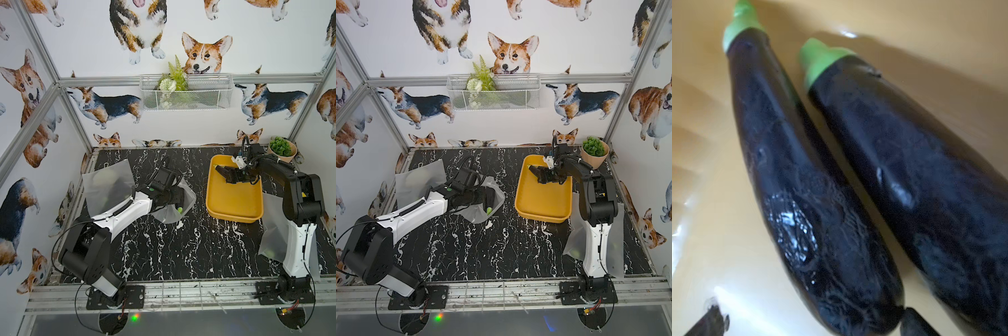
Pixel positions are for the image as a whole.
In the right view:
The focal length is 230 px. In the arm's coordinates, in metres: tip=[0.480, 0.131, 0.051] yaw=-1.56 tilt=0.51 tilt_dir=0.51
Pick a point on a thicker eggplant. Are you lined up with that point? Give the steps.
Thicker eggplant: at (969, 214)
Spot straight below the gripper: (827, 290)
Gap right in the picture ~ 0.051 m
Gap up in the picture ~ 0.044 m
Picture right, in the arm's axes = (cos(yaw), sin(yaw)) = (cos(-1.56), sin(-1.56)) = (0.011, -1.000)
Picture up, in the arm's axes = (-sin(yaw), cos(yaw)) = (1.000, 0.011)
Move = gap right * picture right + gap up * picture up = 0.051 * (0.011, -1.000) + 0.044 * (1.000, 0.011) = (0.045, -0.051) m
New position = tip + move = (0.480, 0.131) + (0.045, -0.051) = (0.525, 0.080) m
Distance to move = sqrt(0.045**2 + (-0.051)**2) = 0.068 m
Lined up (within 0.02 m)? 0.068 >= 0.02, so no
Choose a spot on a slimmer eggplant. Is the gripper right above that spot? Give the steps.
Slimmer eggplant: at (806, 198)
Spot straight below the gripper: (827, 290)
Gap right in the picture ~ 0.002 m
Gap up in the picture ~ 0.049 m
Picture right, in the arm's axes = (cos(yaw), sin(yaw)) = (cos(-1.56), sin(-1.56)) = (0.011, -1.000)
Picture up, in the arm's axes = (-sin(yaw), cos(yaw)) = (1.000, 0.011)
Move = gap right * picture right + gap up * picture up = 0.002 * (0.011, -1.000) + 0.049 * (1.000, 0.011) = (0.049, -0.001) m
New position = tip + move = (0.480, 0.131) + (0.049, -0.001) = (0.529, 0.130) m
Distance to move = sqrt(0.049**2 + (-0.001)**2) = 0.049 m
Lined up (within 0.02 m)? 0.049 >= 0.02, so no
